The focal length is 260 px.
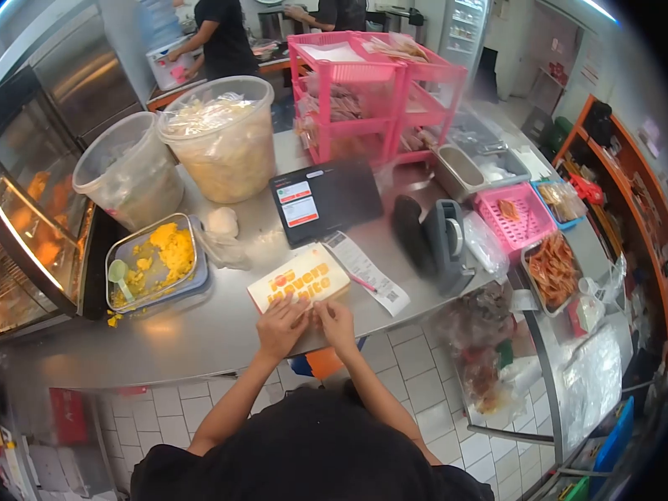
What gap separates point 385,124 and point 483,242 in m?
0.382

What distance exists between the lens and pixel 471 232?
0.602 m

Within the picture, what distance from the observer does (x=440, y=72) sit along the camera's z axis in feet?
1.598

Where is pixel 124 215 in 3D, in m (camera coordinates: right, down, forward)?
(-0.535, -0.098, 0.496)

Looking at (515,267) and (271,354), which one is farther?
(515,267)

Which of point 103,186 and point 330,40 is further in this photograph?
point 330,40

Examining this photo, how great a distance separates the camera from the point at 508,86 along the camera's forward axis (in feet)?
6.754

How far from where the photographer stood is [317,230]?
61.5 centimetres

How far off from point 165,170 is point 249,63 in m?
0.913

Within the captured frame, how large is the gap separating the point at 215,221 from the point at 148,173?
0.240m

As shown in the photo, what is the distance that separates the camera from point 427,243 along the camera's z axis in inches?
22.50

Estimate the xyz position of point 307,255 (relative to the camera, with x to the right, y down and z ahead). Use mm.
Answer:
(-54, 11, 517)

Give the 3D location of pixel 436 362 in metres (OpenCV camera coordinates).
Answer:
(0.536, 0.558, 1.147)

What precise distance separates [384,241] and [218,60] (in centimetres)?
122.7

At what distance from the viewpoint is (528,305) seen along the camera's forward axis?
54.1 cm

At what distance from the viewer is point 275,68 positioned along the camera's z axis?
4.115ft

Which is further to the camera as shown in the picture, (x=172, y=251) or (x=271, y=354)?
(x=172, y=251)

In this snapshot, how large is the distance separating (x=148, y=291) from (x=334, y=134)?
1.912 ft

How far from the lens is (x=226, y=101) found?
539 mm

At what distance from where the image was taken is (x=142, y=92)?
39.30 inches

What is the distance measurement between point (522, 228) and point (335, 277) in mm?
618
